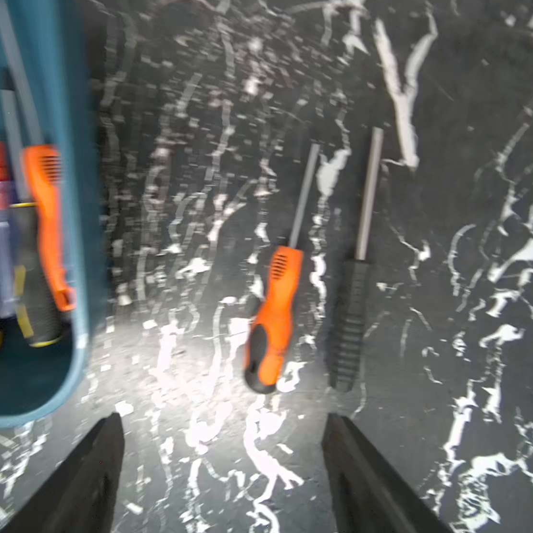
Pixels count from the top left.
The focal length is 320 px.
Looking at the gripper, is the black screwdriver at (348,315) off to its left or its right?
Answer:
right
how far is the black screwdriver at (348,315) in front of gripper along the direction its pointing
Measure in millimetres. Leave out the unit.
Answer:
90
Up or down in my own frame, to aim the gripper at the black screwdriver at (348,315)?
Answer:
down
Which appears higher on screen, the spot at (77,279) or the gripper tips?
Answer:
the spot at (77,279)
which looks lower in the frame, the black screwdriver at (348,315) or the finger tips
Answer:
the finger tips
